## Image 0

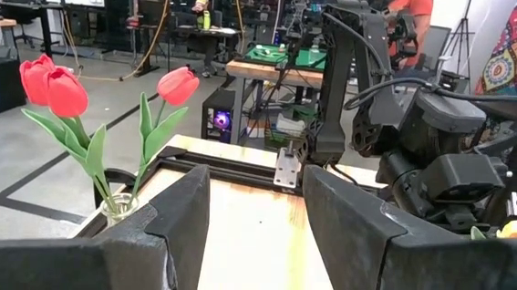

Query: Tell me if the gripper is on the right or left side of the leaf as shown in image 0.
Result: right
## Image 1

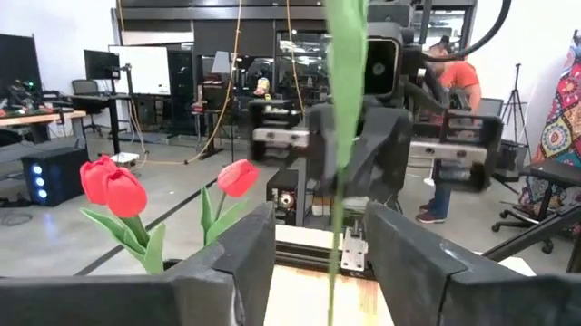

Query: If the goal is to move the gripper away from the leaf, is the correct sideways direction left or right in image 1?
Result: right
